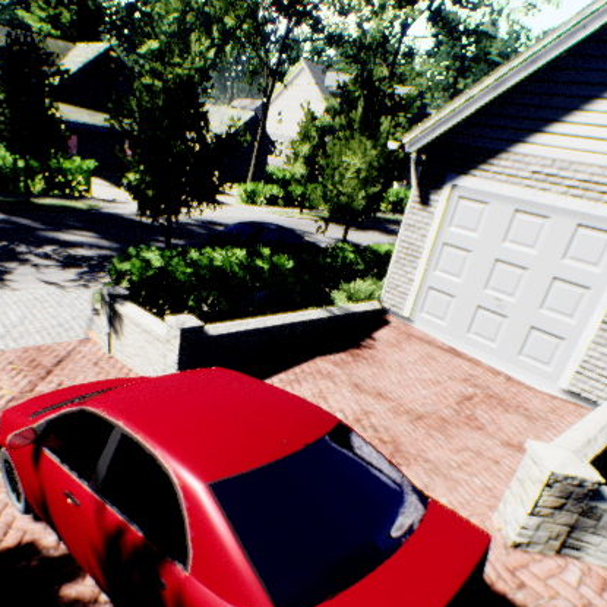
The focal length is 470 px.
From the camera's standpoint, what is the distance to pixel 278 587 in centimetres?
217

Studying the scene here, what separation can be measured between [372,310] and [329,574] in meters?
8.33

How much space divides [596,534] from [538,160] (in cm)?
653

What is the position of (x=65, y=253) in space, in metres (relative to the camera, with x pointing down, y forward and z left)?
(-1.59, 15.03, 7.82)

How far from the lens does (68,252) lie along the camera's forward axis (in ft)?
50.1

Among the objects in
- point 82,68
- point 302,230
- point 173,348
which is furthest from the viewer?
point 82,68

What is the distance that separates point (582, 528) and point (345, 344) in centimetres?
601

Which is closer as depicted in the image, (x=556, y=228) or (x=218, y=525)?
(x=218, y=525)

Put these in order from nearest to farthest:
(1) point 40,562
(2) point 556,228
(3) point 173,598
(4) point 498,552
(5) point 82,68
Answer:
(3) point 173,598 < (1) point 40,562 < (4) point 498,552 < (2) point 556,228 < (5) point 82,68

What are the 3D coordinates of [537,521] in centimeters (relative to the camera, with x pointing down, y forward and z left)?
(191, 405, -203)

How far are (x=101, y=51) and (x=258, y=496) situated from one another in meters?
36.0

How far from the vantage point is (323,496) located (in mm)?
2691

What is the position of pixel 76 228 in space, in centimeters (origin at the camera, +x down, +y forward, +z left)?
(-289, 1832, 898)

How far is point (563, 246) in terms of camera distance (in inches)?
336

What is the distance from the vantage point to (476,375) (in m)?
9.20

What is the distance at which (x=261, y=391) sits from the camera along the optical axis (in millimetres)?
3691

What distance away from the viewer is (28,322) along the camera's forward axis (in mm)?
9882

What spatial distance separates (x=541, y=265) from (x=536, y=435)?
10.6 feet

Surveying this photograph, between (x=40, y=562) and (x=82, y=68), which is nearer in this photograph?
(x=40, y=562)

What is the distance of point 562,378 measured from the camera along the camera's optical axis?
857 centimetres

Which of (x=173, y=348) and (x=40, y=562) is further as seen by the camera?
(x=173, y=348)

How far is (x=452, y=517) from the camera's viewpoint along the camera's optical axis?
3.00 meters

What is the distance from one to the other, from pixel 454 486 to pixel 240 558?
142 inches
